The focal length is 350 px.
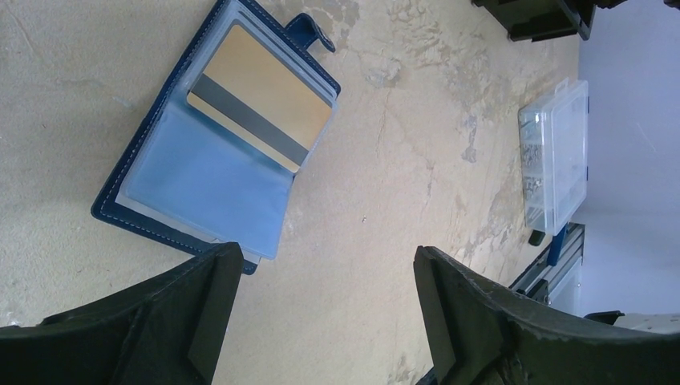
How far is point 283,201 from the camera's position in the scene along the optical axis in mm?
251

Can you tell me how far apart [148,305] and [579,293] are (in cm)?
93.4

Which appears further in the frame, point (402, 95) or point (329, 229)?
point (402, 95)

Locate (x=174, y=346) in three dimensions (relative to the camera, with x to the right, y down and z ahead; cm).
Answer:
(-4.6, 4.0, 9.1)

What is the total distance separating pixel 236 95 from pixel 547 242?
2.042 ft

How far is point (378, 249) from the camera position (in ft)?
1.098

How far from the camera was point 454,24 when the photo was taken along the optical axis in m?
0.356

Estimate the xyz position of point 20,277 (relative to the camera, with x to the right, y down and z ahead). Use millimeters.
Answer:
(-161, 40, 169)

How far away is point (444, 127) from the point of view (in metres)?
0.372

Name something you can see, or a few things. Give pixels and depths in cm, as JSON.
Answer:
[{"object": "gold credit card", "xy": [261, 109], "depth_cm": 21.7}, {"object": "card holder", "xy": [208, 176], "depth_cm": 20.9}]

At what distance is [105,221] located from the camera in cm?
18.1

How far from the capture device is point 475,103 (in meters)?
0.405

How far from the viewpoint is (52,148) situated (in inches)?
6.64

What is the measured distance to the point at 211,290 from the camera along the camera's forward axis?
0.378ft

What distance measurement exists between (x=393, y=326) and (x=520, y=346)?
32.6 cm

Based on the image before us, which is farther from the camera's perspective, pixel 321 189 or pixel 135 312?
pixel 321 189

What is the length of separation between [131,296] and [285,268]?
185mm
